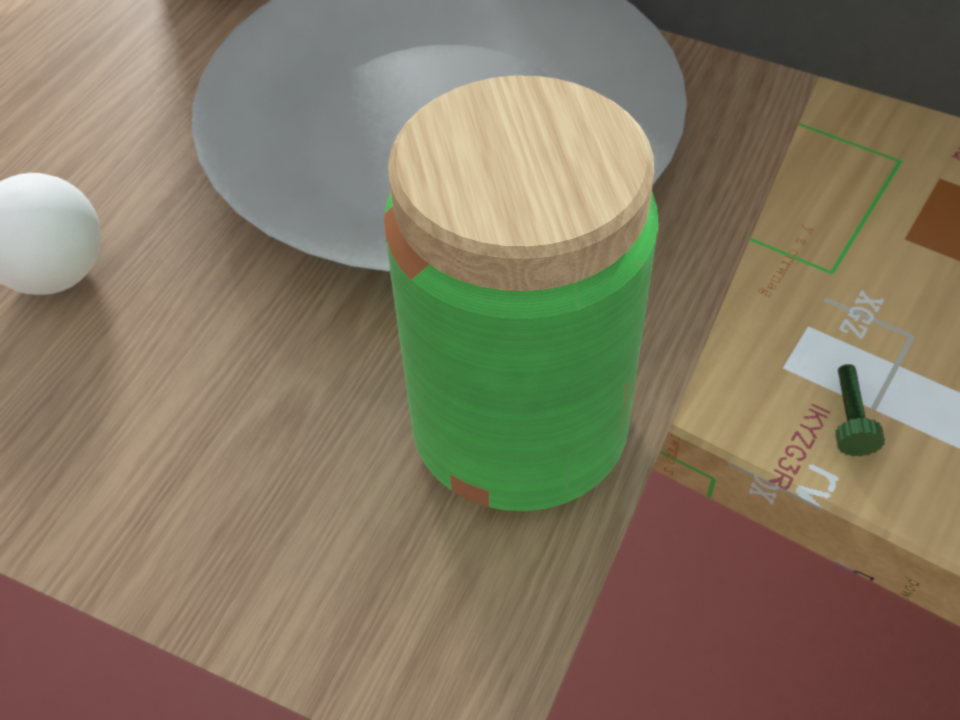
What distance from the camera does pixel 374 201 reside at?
1.367ft

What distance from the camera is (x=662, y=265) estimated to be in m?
0.398

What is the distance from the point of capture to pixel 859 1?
42.8 centimetres

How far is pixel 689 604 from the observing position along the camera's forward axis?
96.0cm

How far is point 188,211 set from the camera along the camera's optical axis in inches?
16.61

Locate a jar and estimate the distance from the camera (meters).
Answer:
(520, 285), 0.253 meters

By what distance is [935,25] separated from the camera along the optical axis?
1.377 feet

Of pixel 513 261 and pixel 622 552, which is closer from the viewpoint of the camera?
pixel 513 261

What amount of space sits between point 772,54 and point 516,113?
0.235 m

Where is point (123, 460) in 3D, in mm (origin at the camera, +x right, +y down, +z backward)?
(-116, 33, -353)

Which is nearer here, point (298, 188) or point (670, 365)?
point (670, 365)

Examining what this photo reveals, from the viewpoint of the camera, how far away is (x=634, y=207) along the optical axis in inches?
9.97

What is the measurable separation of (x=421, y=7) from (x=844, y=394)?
0.254 m

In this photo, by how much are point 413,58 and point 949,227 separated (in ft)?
0.751

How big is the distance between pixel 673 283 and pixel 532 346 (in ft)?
0.462

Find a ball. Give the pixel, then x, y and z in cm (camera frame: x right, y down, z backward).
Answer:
[45,234], at (-14.7, -4.3, -36.8)

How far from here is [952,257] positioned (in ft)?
1.303

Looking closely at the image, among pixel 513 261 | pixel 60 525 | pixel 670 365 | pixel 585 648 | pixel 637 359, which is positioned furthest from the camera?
pixel 585 648

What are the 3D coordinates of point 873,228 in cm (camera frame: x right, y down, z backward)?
(14.8, -4.9, -40.7)
